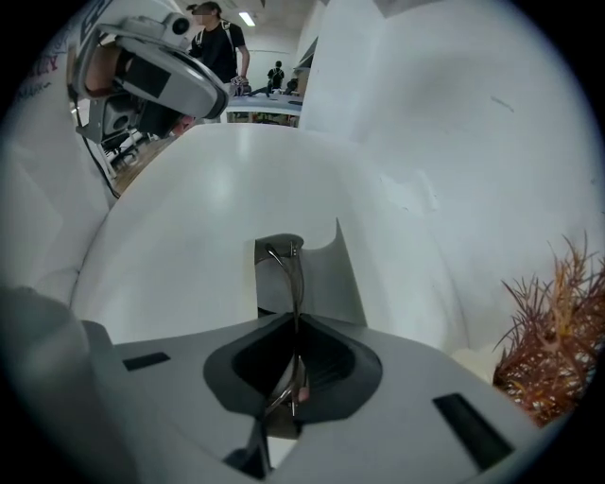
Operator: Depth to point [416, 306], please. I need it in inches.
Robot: 5.8 in
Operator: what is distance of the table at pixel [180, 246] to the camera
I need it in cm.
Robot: 13.5 cm
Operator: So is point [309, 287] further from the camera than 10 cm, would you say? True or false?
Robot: true
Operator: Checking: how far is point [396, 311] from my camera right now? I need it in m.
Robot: 0.141 m
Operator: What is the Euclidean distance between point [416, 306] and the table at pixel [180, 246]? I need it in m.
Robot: 0.299 m
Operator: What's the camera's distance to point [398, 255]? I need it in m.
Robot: 0.185 m
